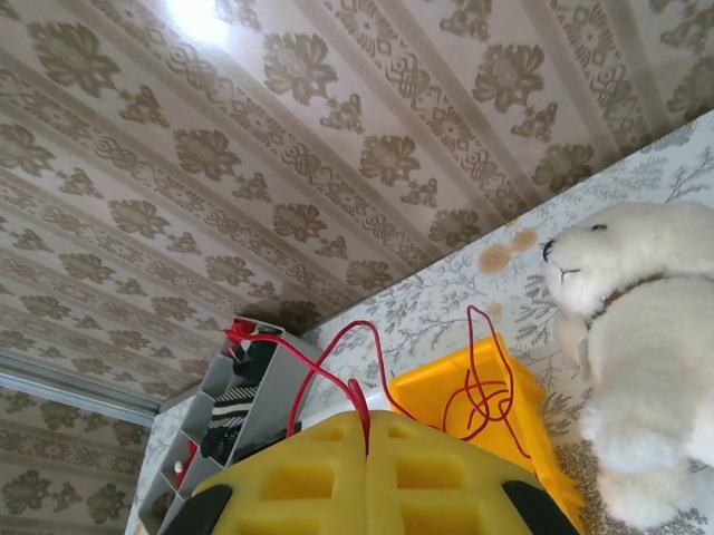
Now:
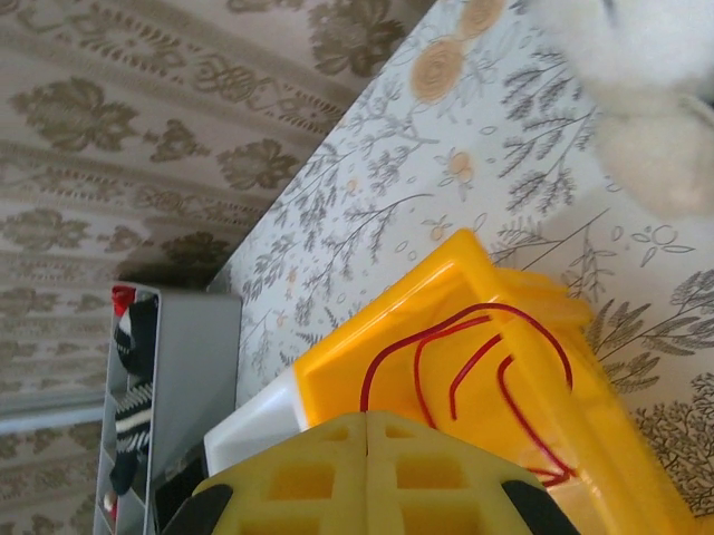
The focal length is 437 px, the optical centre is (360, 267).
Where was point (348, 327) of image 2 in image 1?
[429, 366]
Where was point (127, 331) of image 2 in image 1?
[245, 349]
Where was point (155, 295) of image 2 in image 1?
[279, 331]
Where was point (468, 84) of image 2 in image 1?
[509, 272]
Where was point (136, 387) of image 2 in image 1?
[238, 387]
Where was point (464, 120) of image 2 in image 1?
[503, 289]
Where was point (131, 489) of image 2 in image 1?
[209, 457]
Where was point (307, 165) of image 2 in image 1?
[400, 283]
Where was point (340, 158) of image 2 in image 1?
[425, 287]
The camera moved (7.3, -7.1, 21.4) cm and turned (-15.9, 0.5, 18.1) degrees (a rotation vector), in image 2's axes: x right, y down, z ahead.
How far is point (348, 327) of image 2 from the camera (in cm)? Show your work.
In image 1: (429, 366)
Lens distortion: small
Corrected for the turn = (429, 366) rotated by (15.9, -0.5, -18.1) degrees = (432, 220)
Parallax in y = 220 − 327 = -107 px
Pixels from centre = 220 − 267 = -47 px
Depth = (focal length × move down − pixels from centre × move ahead) ÷ parallax = (437 × (-7.1) − (-47) × 21.4) ÷ (-107) = (-3102.7 − (-1005.8)) ÷ (-107) = -2096.9 ÷ (-107) = 19.6 cm
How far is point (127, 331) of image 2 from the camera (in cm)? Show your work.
In image 1: (245, 349)
Lens distortion: small
Corrected for the turn = (245, 349) rotated by (15.9, -0.5, -18.1) degrees = (255, 260)
Parallax in x = 255 − 127 = 128 px
Pixels from centre = 255 − 360 = -105 px
Depth = (focal length × move right − pixels from centre × move ahead) ÷ parallax = (437 × 7.3 − (-105) × 21.4) ÷ 128 = (3190.1 − (-2247)) ÷ 128 = 5437.1 ÷ 128 = 42.5 cm
